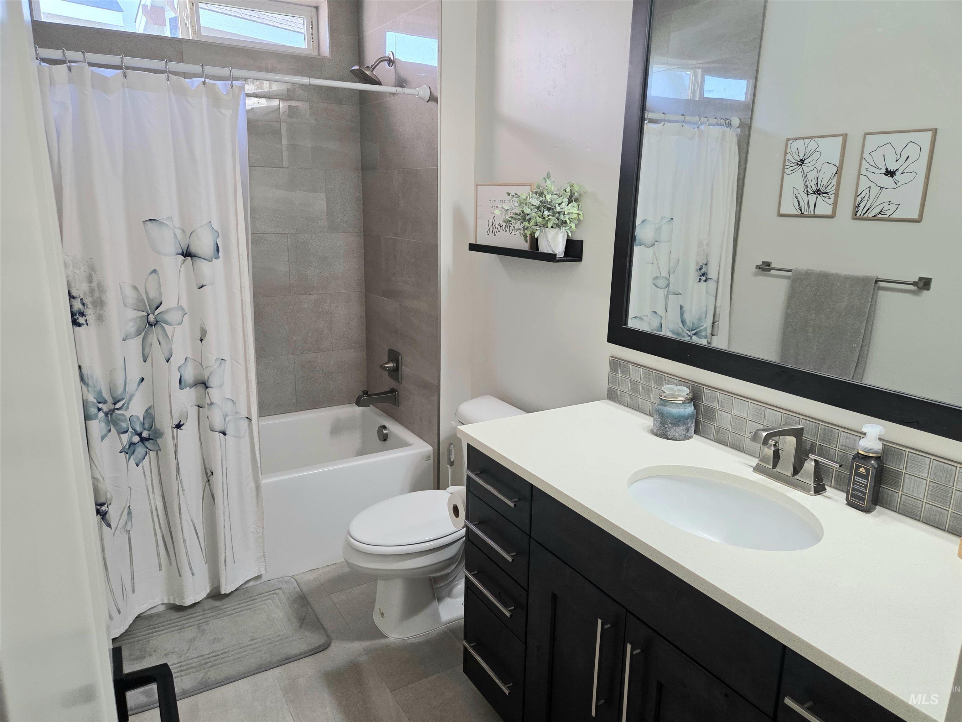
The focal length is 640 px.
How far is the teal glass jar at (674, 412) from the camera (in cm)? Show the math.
Opposite edges: (674, 384), (674, 440)
True size ≈ 15.1 cm
Size in the image = 440 - 384 = 56 px
Depth = focal length * true size / size in the image = 640 * 15.1 / 56 = 172.6 cm
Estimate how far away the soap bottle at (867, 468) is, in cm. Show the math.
Opposite edges: (872, 423), (860, 510)
True size ≈ 18.2 cm
Size in the image = sqrt((872 - 860)^2 + (510 - 423)^2) = 88 px
Depth = focal length * true size / size in the image = 640 * 18.2 / 88 = 132.4 cm
